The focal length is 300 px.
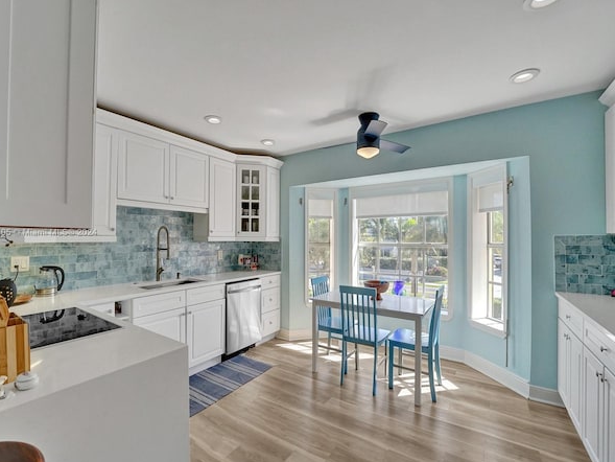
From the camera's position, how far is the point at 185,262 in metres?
3.52

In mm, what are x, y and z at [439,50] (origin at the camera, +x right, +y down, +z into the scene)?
(804, -1106, 1857)

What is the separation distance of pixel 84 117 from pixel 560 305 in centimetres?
326

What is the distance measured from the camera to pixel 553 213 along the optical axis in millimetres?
2504

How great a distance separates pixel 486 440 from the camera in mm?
2064

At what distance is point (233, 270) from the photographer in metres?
4.17

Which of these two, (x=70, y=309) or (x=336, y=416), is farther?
(x=336, y=416)

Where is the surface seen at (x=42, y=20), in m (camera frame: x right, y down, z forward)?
(-0.79, -0.62, 0.86)

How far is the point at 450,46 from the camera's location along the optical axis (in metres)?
1.82

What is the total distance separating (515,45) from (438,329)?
7.13 ft

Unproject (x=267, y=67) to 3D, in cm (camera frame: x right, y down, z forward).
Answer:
(-27, -110, 200)

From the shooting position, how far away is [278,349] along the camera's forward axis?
3.65 meters

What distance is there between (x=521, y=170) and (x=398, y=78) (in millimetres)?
1469

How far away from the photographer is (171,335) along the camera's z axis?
2.74m

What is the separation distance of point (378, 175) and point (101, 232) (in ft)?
9.16

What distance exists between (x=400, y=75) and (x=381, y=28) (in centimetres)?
54

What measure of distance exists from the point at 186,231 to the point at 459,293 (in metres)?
3.29

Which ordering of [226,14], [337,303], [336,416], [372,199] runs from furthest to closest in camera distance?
[372,199] > [337,303] > [336,416] > [226,14]

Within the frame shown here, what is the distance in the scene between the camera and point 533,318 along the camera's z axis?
2.58 meters

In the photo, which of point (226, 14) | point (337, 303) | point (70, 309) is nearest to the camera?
point (226, 14)

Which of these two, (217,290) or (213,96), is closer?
(213,96)

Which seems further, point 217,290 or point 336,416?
point 217,290

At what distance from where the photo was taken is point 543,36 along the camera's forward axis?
1.74m
